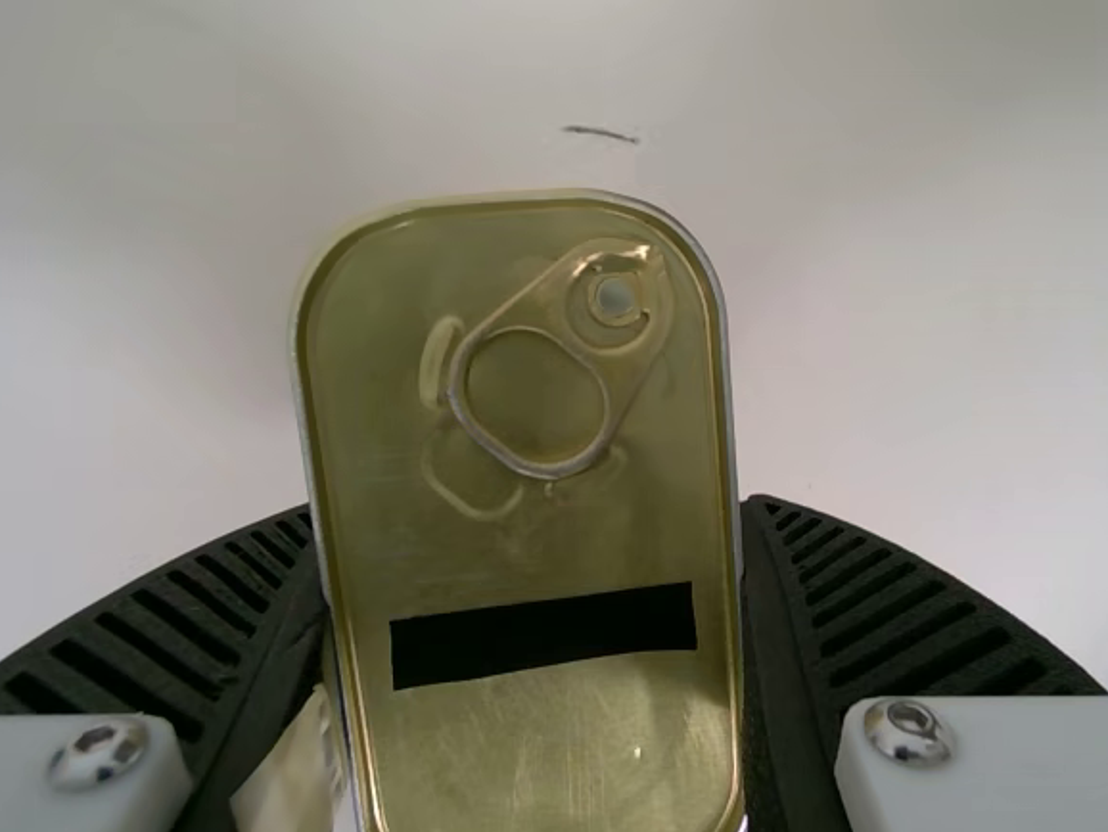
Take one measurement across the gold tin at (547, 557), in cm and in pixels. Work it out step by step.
Physical size ≈ 5.6 cm
Edges: (324, 576), (738, 541)
Apparent size = √((738 − 324)² + (576 − 541)²) = 415 px
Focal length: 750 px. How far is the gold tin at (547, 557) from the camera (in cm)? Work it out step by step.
Distance = focal length × physical size / apparent size = 750 × 5.6 / 415 = 10.1 cm
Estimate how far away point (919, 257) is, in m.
0.26
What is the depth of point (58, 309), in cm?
20.6
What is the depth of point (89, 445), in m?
0.21
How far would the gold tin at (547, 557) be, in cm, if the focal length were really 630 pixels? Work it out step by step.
Distance = focal length × physical size / apparent size = 630 × 5.6 / 415 = 8.5 cm
